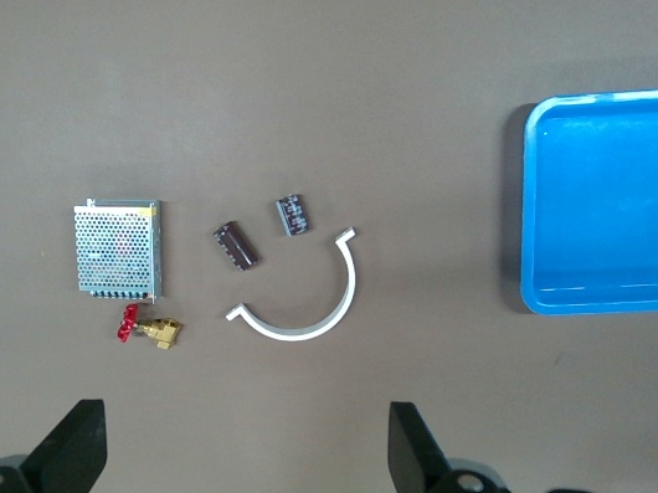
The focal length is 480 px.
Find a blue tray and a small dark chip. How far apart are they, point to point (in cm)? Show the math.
Blue tray: at (597, 148), depth ~ 58.7 cm
Small dark chip: at (227, 235), depth ~ 61.1 cm
Offset in the image plane ~ 47.0 cm
Depth offset = 61.1 - 58.7 = 2.4 cm
Distance = sqrt(offset in the image plane**2 + depth offset**2) = sqrt(47.0**2 + 2.4**2) = 47.1 cm
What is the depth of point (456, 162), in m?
0.600
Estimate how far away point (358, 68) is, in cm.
58.7
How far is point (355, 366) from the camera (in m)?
0.655
